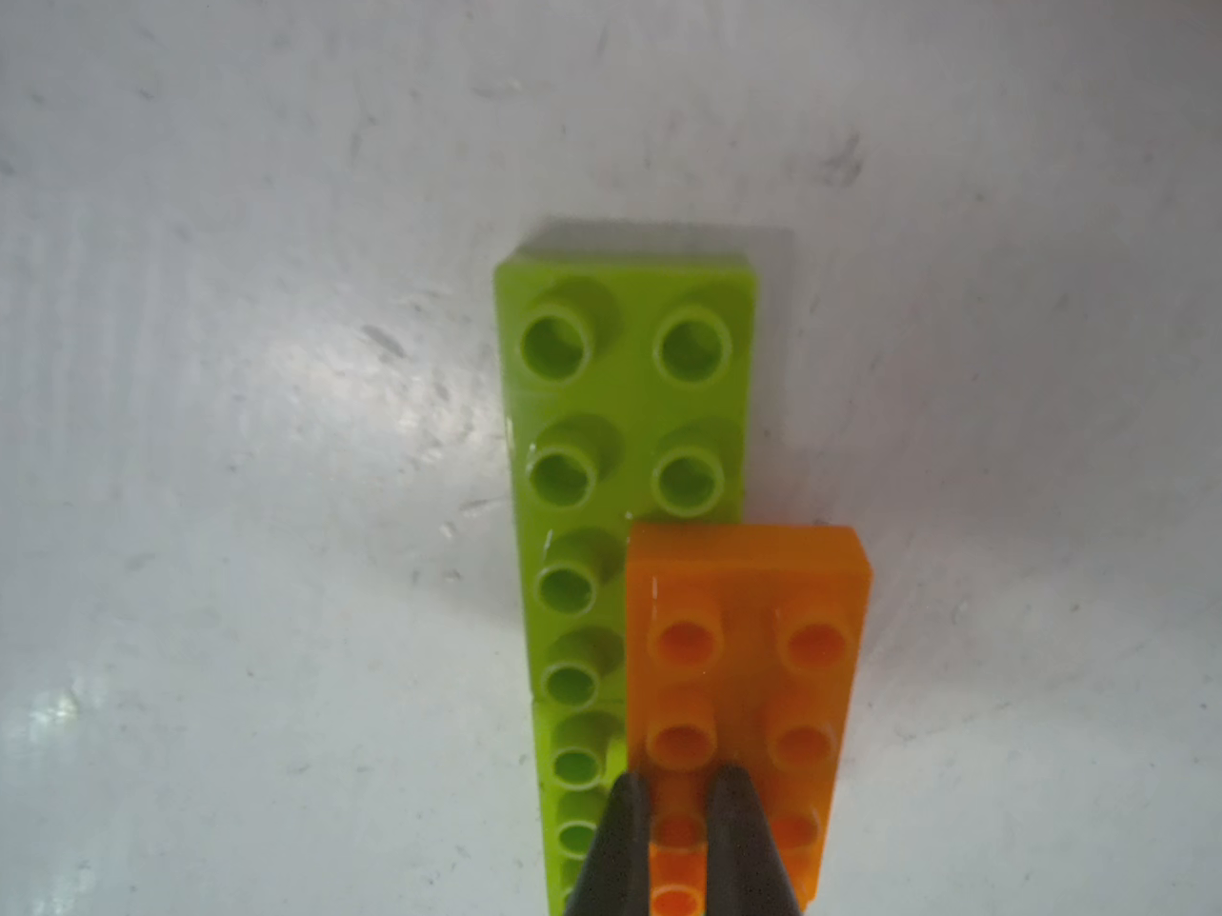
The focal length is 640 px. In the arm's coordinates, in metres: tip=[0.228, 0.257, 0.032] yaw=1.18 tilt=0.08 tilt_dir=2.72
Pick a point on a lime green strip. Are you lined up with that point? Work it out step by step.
Lime green strip: at (626, 390)
Spot straight below the gripper: (642, 687)
Error right in the image ~ -0.004 m
Error up in the image ~ 0.056 m
Image right, in the arm's axes = (cos(yaw), sin(yaw)) = (cos(1.18), sin(1.18)) = (0.381, 0.925)
Image up, in the arm's axes = (-sin(yaw), cos(yaw)) = (-0.925, 0.381)
Move = error right * image right + error up * image up = -0.004 * (0.381, 0.925) + 0.056 * (-0.925, 0.381) = (-0.053, 0.018) m
Target = tip + move = (0.228, 0.257) + (-0.053, 0.018) = (0.175, 0.275) m
Distance to move = sqrt((-0.053)**2 + 0.018**2) = 0.056 m
Lined up (within 0.02 m)? 0.056 >= 0.02, so no
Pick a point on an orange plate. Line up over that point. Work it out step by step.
Orange plate: at (746, 655)
Spot straight below the gripper: (642, 687)
Error right in the image ~ 0.013 m
Error up in the image ~ 0.025 m
Image right, in the arm's axes = (cos(yaw), sin(yaw)) = (cos(1.18), sin(1.18)) = (0.381, 0.925)
Image up, in the arm's axes = (-sin(yaw), cos(yaw)) = (-0.925, 0.381)
Move = error right * image right + error up * image up = 0.013 * (0.381, 0.925) + 0.025 * (-0.925, 0.381) = (-0.018, 0.022) m
Target = tip + move = (0.228, 0.257) + (-0.018, 0.022) = (0.210, 0.279) m
Distance to move = sqrt((-0.018)**2 + 0.022**2) = 0.028 m
Lined up before moving (within 0.02 m)? 0.028 >= 0.02, so no
